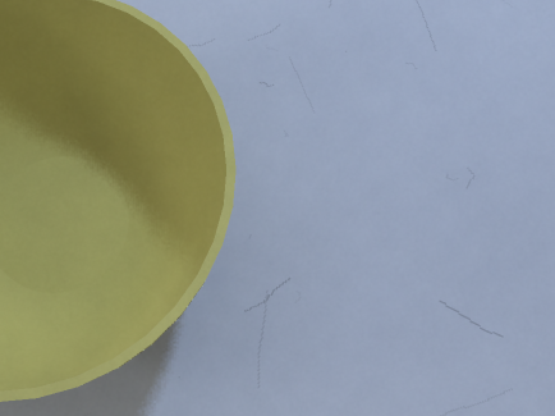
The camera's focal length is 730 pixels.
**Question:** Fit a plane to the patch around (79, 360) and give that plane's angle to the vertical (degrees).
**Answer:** 29°

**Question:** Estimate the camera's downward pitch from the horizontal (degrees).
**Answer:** 72°

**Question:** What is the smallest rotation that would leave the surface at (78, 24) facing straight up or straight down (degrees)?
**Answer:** 72°

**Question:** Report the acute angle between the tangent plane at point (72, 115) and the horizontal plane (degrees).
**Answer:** 41°

